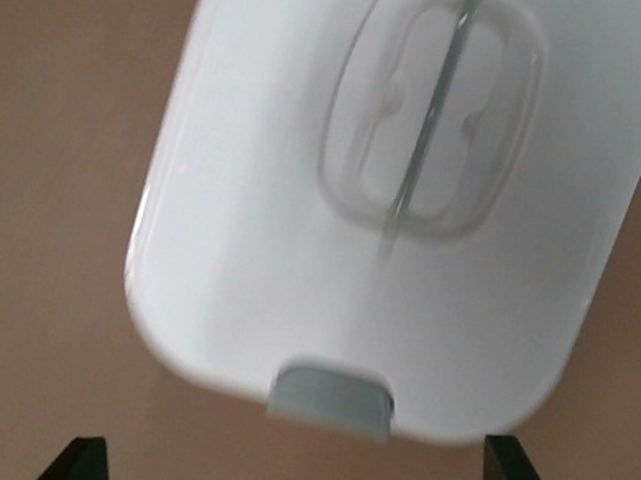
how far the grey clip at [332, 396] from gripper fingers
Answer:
About 6.3 inches.
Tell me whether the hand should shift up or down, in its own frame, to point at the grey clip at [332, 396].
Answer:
Down.
